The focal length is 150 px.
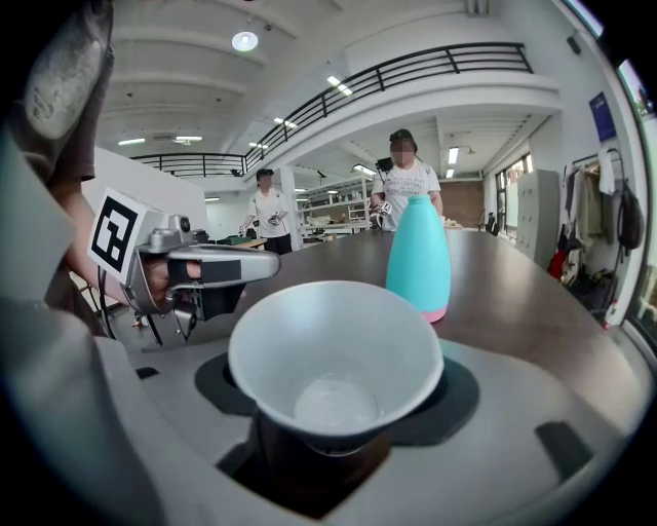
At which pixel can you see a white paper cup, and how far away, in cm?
(335,360), 10.7 cm

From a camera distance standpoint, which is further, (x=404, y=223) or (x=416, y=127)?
(x=416, y=127)

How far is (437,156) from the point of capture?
3.380 meters

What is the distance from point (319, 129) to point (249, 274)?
342.0 centimetres

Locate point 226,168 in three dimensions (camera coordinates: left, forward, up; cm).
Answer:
(361.8, 431.6, 303.7)

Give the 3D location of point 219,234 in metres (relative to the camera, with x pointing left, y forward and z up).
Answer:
(4.221, 5.061, 0.832)

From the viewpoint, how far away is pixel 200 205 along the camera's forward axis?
279.1 cm

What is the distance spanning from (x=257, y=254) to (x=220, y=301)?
78mm

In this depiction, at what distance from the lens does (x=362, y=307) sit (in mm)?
99

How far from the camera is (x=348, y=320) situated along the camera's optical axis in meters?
0.102

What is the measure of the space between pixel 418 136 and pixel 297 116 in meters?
2.821

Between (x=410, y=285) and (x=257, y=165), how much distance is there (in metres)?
5.244

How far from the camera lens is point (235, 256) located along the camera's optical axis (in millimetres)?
112

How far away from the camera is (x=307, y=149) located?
289.1 cm

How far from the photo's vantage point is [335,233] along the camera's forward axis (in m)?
3.775

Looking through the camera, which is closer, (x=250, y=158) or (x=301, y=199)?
(x=301, y=199)

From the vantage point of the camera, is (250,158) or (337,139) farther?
(250,158)

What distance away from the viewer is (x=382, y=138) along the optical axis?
285.6 centimetres
